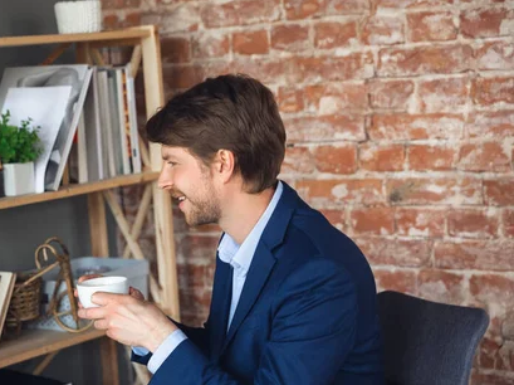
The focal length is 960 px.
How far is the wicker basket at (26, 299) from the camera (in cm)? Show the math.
Edges: (32, 271), (16, 333)
Actual size ≈ 17.7 cm
Size in the image = sqrt((32 - 16)^2 + (333 - 271)^2) = 64 px
Depth = focal length * actual size / size in the image = 960 * 17.7 / 64 = 265.5 cm
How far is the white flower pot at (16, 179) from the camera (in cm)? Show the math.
Edges: (18, 163), (18, 195)
Actual size ≈ 8.6 cm
Size in the image = 195 - 163 = 32 px
Depth = focal length * actual size / size in the image = 960 * 8.6 / 32 = 258.0 cm
